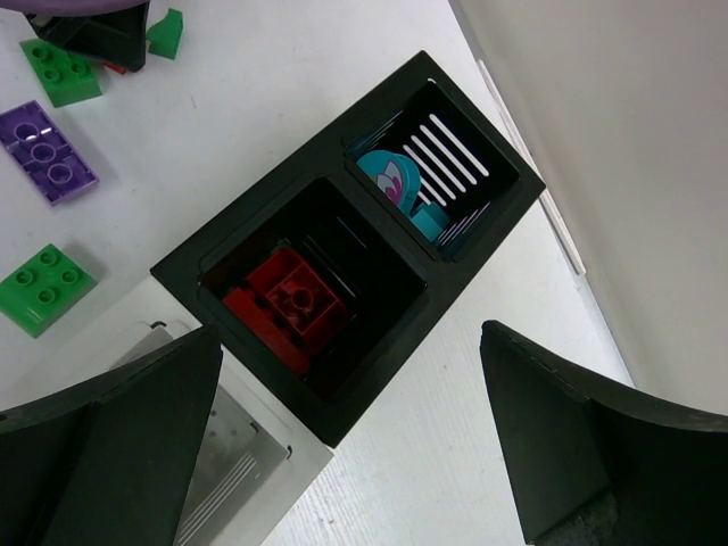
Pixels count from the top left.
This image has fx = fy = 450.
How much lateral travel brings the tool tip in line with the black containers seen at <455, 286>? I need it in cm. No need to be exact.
right by 5
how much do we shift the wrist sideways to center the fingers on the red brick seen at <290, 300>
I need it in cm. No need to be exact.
left by 4
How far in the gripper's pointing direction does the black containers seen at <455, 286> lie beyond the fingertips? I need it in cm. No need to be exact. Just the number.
6
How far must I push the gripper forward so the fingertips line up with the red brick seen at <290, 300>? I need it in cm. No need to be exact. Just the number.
8
